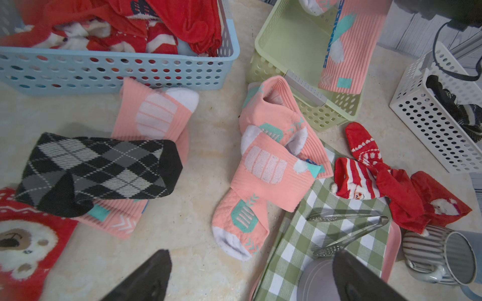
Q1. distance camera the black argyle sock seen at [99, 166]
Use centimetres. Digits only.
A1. 20.4

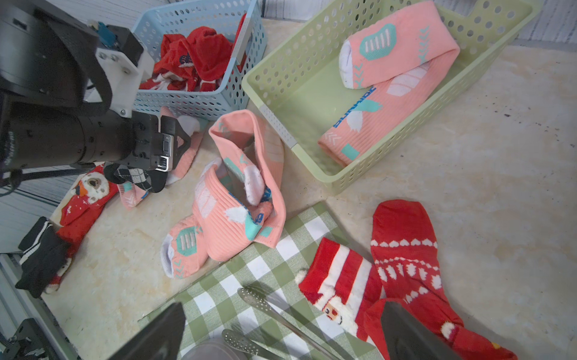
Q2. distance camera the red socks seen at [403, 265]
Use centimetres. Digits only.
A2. 22.9

